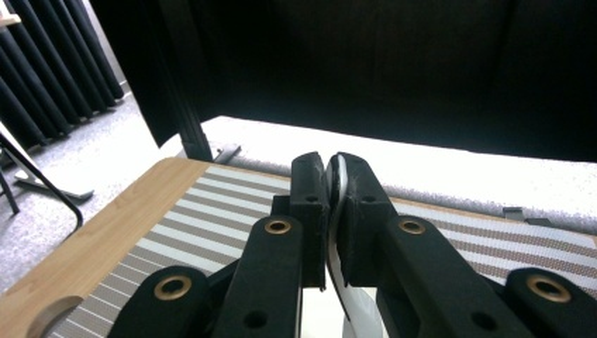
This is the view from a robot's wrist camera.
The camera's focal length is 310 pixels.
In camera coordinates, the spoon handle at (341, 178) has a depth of nine centimetres.
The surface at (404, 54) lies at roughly one hundred one centimetres from the camera.
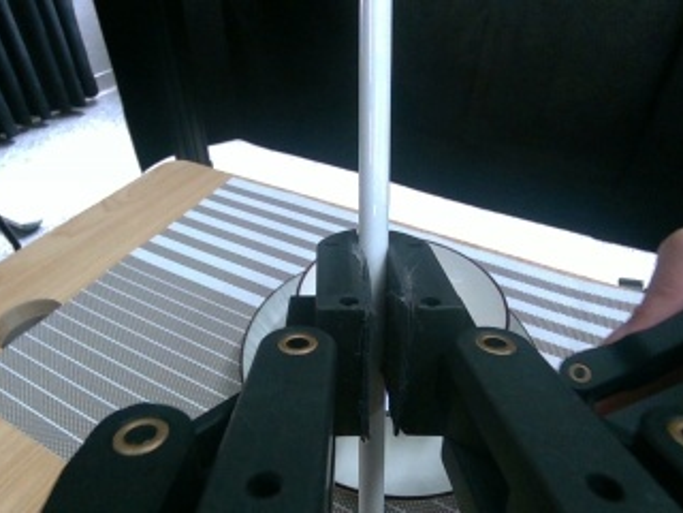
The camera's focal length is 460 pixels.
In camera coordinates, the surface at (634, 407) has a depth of twelve centimetres.
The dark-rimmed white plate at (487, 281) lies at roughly twenty-eight centimetres from the camera.
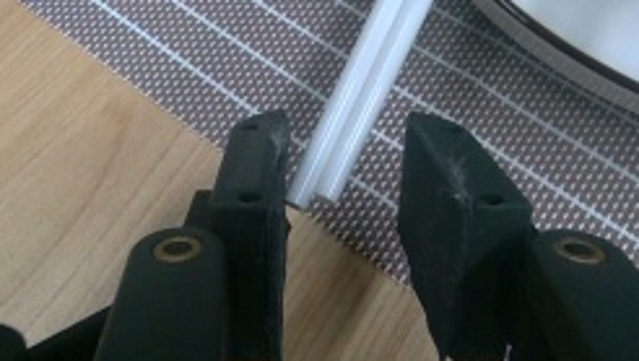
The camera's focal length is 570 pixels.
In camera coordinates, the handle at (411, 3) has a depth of ten centimetres.
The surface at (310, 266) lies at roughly twelve centimetres from the camera.
